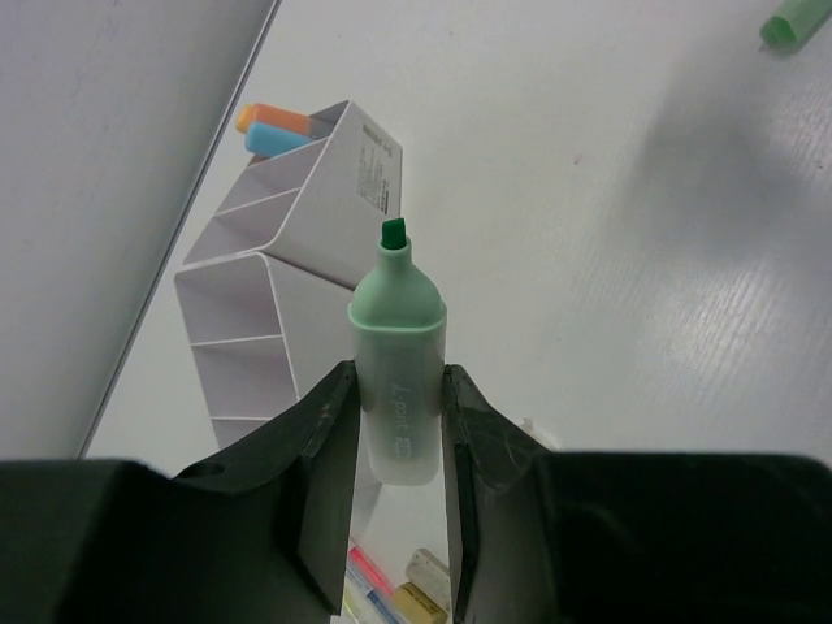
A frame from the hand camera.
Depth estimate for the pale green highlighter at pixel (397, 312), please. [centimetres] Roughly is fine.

about 12 centimetres

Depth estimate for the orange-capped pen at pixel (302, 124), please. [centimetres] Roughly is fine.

about 40 centimetres

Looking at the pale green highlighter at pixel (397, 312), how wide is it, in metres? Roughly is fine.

about 0.02 metres

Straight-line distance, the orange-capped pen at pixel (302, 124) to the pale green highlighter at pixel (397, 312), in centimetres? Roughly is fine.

about 33 centimetres

